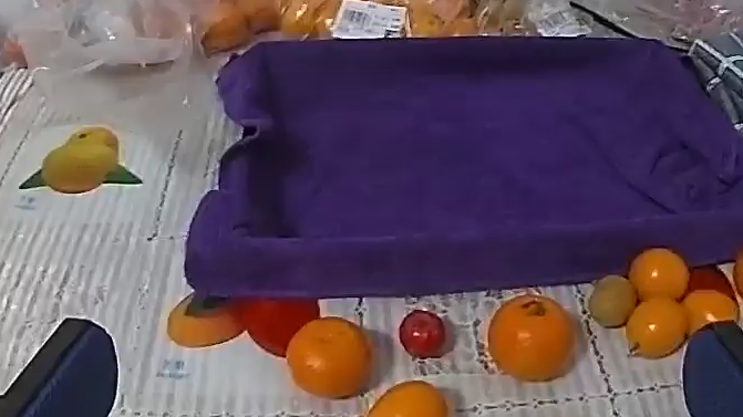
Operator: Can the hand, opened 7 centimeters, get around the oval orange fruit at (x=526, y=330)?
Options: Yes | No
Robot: Yes
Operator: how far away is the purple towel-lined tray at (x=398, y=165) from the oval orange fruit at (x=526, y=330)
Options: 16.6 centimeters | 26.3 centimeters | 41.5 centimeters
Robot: 16.6 centimeters
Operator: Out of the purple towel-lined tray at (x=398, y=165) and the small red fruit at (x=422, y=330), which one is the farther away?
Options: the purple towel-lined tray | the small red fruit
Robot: the purple towel-lined tray
